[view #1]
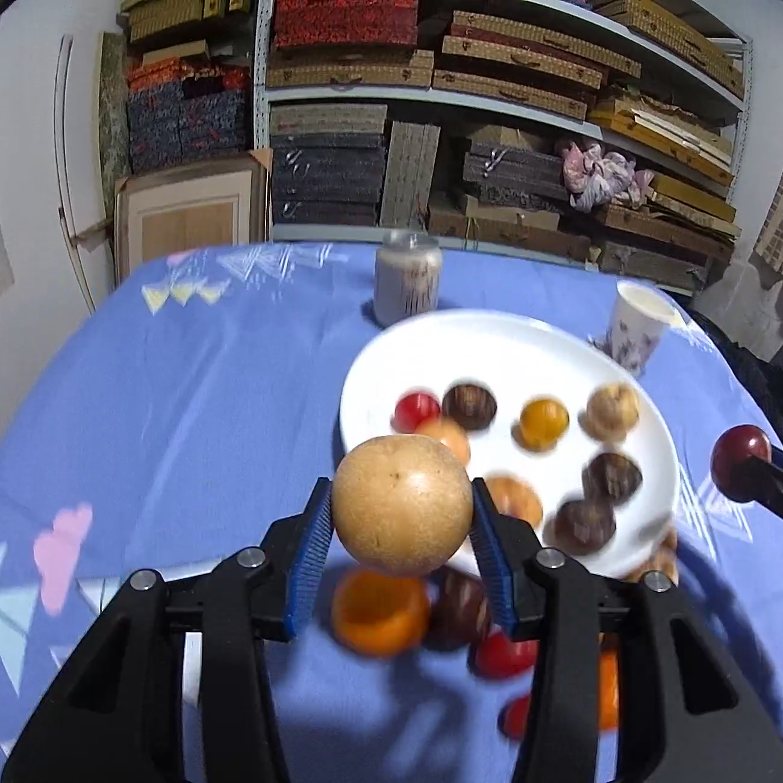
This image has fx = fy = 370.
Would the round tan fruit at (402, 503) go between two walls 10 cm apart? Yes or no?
yes

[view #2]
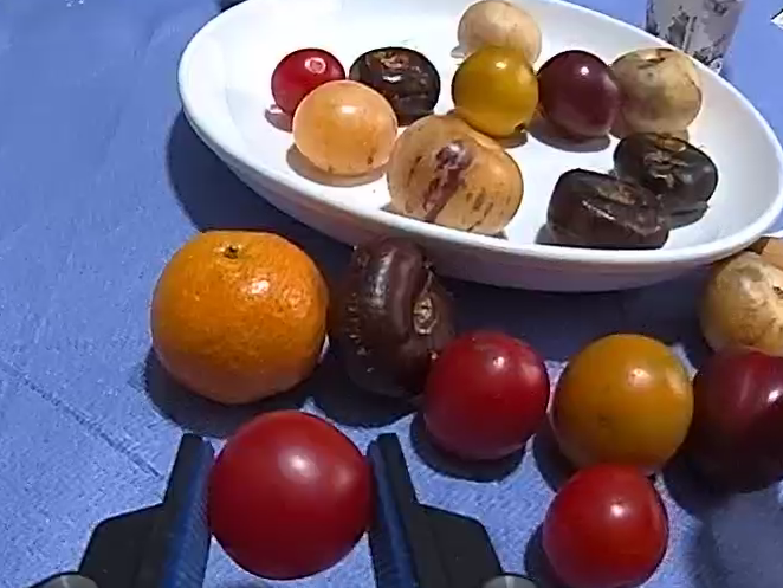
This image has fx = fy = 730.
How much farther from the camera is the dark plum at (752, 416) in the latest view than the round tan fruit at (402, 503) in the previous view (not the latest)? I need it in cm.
5.8

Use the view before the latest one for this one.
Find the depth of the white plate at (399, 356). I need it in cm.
29.5

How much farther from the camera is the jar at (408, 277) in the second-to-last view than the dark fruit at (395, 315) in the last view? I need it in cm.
14.2

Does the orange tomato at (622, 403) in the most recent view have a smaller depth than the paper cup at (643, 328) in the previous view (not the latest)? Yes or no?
yes

